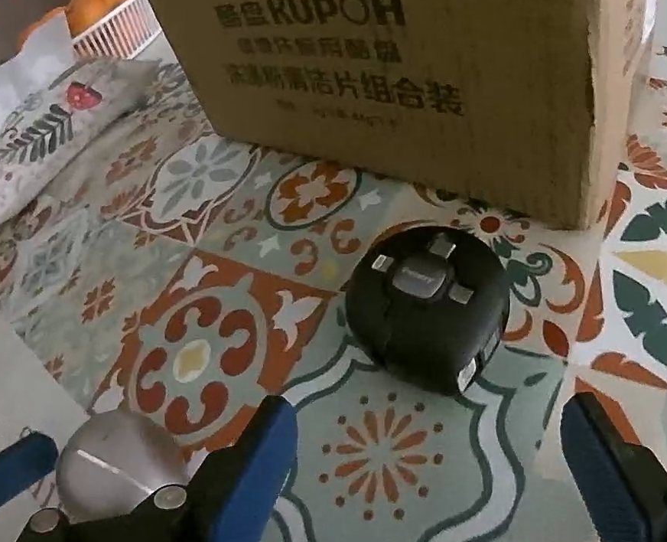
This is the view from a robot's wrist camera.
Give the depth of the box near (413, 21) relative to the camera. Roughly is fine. Roughly 133 mm from the viewpoint.
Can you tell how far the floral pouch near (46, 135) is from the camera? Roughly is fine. 354 mm, roughly.
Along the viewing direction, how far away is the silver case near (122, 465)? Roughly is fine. Around 139 mm.
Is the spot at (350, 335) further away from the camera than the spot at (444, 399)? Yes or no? yes
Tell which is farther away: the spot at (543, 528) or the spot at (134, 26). The spot at (134, 26) sits farther back.
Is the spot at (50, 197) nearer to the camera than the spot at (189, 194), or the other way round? That's the spot at (189, 194).
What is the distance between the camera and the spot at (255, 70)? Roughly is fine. Somewhere near 210 mm.
